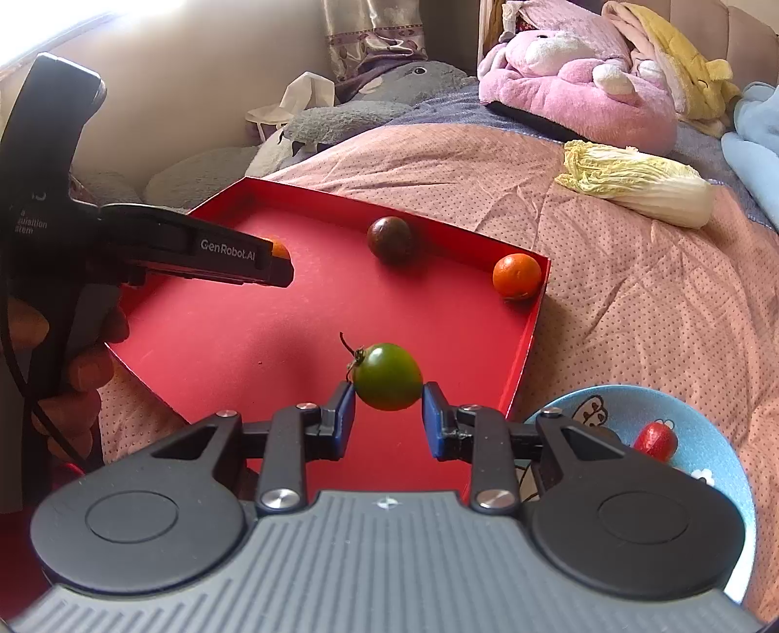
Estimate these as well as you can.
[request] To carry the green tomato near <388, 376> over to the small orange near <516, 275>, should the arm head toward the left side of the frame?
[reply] No.
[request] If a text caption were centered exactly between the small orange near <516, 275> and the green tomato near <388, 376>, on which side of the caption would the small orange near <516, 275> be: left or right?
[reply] Right.
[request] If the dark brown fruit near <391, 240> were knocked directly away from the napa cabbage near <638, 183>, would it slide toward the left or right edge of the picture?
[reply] Left.
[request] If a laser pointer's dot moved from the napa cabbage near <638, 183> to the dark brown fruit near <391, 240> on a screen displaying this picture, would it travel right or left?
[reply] Left.
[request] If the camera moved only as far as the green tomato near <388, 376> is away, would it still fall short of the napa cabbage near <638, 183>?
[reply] Yes.
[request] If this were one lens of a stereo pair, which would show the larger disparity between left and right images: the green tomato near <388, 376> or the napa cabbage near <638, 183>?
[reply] The green tomato.
